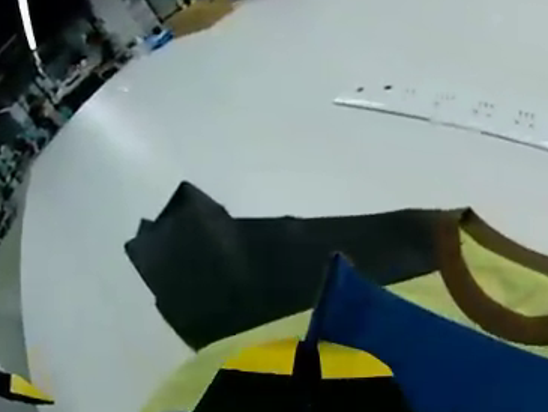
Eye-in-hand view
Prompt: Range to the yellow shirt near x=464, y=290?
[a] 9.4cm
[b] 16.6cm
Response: [b] 16.6cm

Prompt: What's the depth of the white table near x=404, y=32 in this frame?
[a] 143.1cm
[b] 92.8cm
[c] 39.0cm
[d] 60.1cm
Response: [c] 39.0cm

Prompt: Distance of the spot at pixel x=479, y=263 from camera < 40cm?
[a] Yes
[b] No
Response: [a] Yes

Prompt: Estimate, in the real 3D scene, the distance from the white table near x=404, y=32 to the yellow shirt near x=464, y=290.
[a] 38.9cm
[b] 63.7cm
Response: [a] 38.9cm

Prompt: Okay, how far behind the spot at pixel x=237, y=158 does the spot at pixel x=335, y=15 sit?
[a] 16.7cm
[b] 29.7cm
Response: [a] 16.7cm

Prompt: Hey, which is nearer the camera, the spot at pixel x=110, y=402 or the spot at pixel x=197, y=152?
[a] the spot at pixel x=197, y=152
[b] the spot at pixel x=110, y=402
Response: [b] the spot at pixel x=110, y=402

